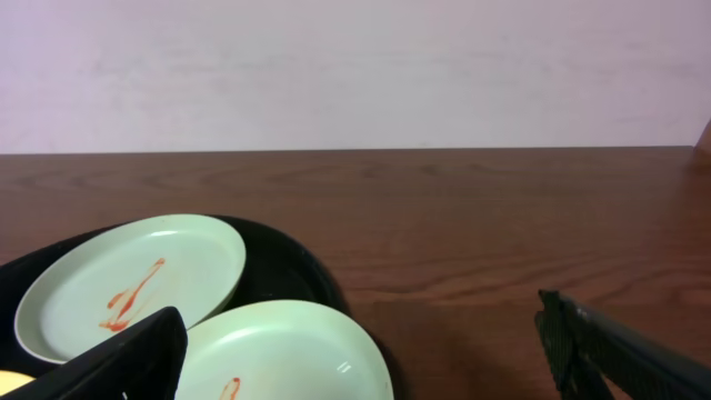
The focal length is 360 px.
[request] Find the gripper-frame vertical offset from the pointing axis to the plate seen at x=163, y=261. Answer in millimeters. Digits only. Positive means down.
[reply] 138
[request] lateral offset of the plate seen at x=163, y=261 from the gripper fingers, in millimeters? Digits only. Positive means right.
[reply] -193
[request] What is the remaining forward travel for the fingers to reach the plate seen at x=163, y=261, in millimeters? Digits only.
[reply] 231
